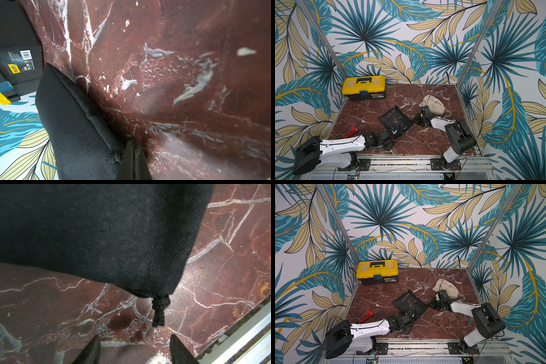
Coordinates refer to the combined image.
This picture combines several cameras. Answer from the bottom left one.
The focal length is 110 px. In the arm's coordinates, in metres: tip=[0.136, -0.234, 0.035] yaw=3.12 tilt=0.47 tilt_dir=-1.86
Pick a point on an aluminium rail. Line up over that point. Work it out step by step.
Aluminium rail: at (262, 332)
Going straight down, the gripper lands at: (131, 324)
Offset right in the picture ≈ 0.161 m
Offset up in the picture ≈ -0.018 m
Picture right, in the arm's axes = (cos(yaw), sin(yaw)) = (cos(3.12), sin(3.12)) = (-1.000, 0.022)
Picture up, in the arm's axes = (-sin(yaw), cos(yaw)) = (-0.022, -1.000)
Move = offset right × picture right + offset up × picture up = 0.161 × (-1.000, 0.022) + (-0.018) × (-0.022, -1.000) = (-0.161, 0.022) m
Target = tip + move = (0.136, -0.234) + (-0.161, 0.022) = (-0.025, -0.212) m
Length of the move = √((-0.161)² + 0.022²) = 0.162 m
Already lined up (within 0.02 m)? 0.162 ≥ 0.02, so no
